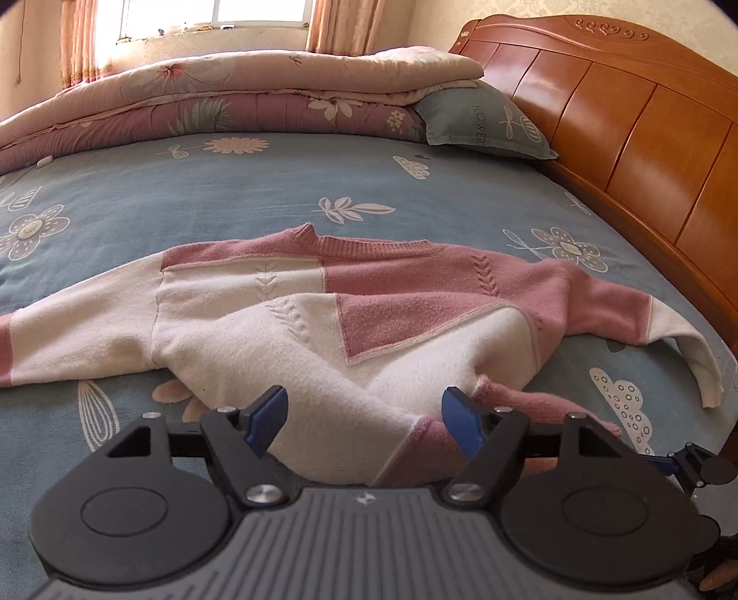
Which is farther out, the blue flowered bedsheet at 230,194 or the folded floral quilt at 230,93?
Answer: As for the blue flowered bedsheet at 230,194 and the folded floral quilt at 230,93, the farther away is the folded floral quilt.
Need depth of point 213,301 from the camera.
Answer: The depth of point 213,301 is 29.7 cm.
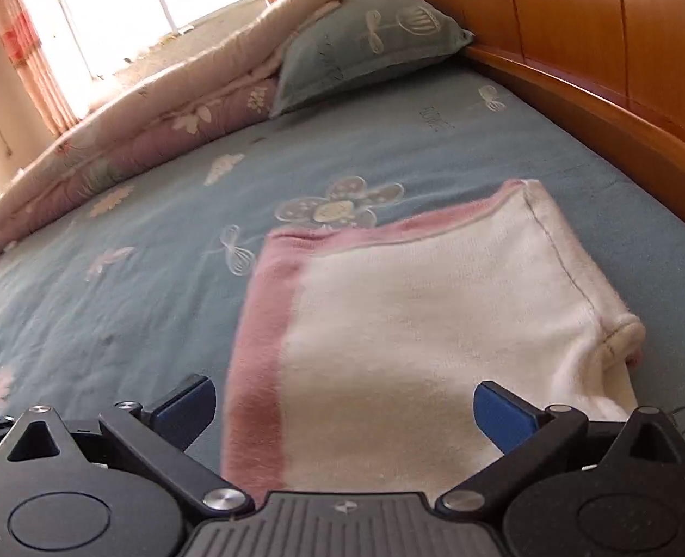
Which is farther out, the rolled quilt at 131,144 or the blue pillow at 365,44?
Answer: As for the rolled quilt at 131,144 and the blue pillow at 365,44, the farther away is the rolled quilt.
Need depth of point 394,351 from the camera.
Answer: The depth of point 394,351 is 17.3 cm.
